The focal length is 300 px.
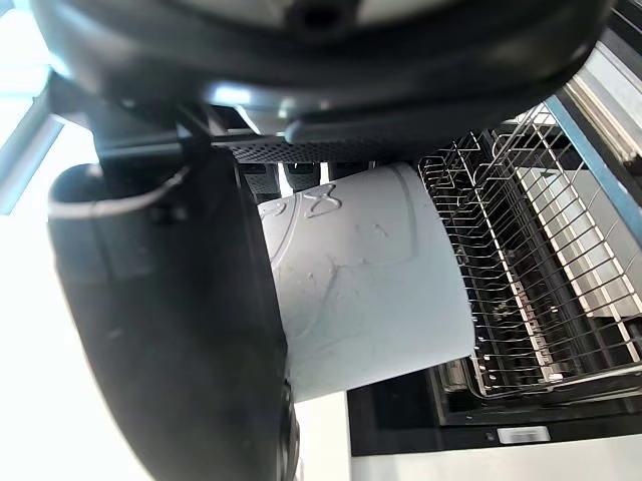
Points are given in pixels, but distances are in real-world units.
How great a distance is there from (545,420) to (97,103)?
48.7cm

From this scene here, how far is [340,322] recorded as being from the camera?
74 mm

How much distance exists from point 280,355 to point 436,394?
0.359 m

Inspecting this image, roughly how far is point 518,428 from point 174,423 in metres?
0.432

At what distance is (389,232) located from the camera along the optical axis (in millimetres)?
81

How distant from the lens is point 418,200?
8.5cm

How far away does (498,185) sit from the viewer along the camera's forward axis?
22.13 inches

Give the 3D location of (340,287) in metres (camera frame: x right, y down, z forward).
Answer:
(0.004, 0.011, 0.076)

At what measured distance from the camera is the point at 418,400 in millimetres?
353

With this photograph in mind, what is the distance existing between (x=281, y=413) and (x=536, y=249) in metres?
0.554

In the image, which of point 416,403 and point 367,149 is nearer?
point 367,149

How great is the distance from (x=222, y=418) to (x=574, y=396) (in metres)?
0.433

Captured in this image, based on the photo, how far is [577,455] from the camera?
0.339 m

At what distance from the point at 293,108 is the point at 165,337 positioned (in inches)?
1.65

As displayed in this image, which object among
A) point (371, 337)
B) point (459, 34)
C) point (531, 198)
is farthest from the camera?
point (531, 198)

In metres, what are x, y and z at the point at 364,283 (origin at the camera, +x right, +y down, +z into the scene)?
(0.010, 0.010, 0.076)

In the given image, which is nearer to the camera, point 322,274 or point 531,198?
point 322,274

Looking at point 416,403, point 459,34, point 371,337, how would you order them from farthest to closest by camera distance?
point 416,403 > point 371,337 > point 459,34

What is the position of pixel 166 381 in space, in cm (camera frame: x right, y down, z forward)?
(-2.5, 2.1, 4.7)

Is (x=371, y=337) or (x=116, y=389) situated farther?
(x=371, y=337)

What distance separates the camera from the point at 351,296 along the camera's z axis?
0.076m

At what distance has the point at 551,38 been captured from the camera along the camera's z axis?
0.144ft

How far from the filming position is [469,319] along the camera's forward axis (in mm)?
77
